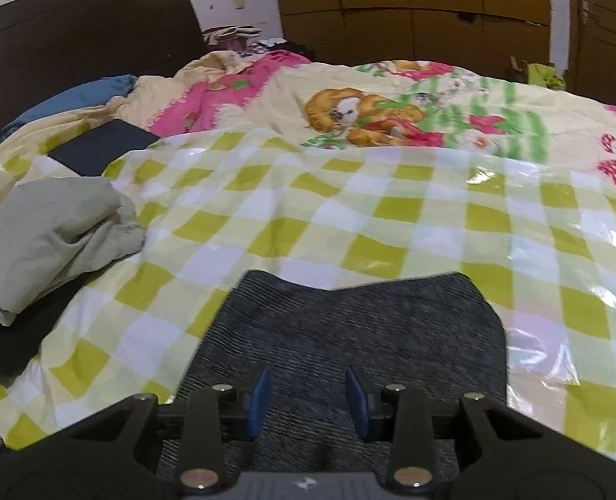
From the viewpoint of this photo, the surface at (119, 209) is forty-four centimetres away.
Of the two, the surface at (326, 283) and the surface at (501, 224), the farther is the surface at (501, 224).
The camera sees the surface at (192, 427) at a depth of seven centimetres.
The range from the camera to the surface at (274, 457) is eighteen centimetres.
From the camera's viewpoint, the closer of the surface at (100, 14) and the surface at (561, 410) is the surface at (561, 410).
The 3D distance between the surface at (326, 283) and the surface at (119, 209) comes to thirty-one centimetres.
